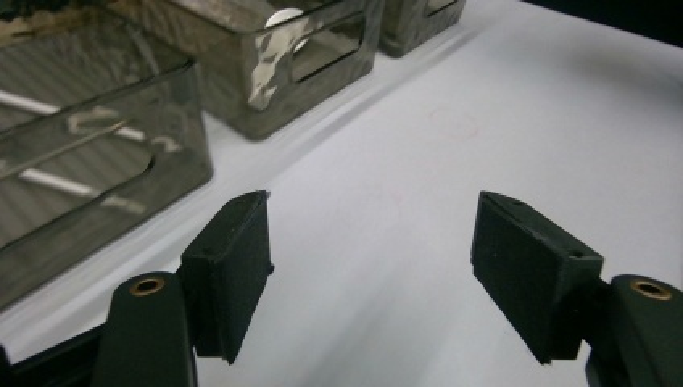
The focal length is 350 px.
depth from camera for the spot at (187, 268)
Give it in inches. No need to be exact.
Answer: 3 in
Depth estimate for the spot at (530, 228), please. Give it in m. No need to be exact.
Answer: 0.08 m
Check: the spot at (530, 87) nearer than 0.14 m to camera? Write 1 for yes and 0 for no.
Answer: 0
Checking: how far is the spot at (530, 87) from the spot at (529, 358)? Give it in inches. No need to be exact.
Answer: 10 in
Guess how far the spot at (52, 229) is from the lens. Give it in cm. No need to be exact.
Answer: 15 cm
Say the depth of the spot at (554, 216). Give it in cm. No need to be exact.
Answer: 23 cm
